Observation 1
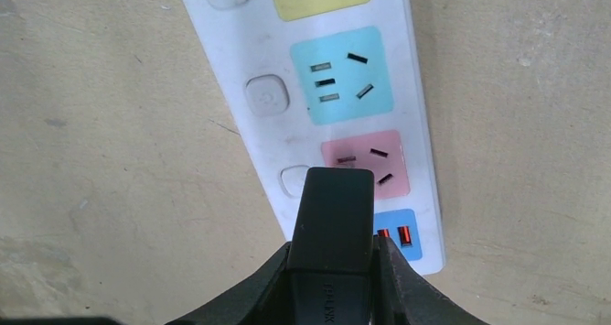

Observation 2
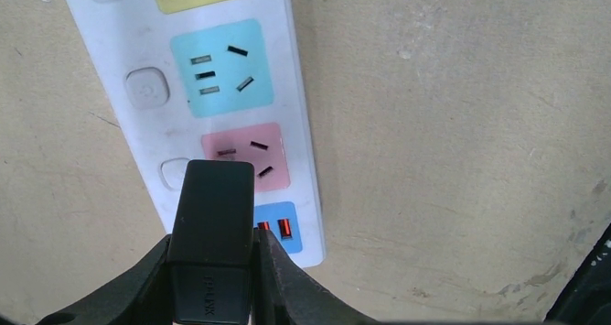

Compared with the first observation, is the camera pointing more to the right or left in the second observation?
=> Right.
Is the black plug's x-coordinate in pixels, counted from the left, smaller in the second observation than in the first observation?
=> Yes.
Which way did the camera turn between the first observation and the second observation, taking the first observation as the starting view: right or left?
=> Right.
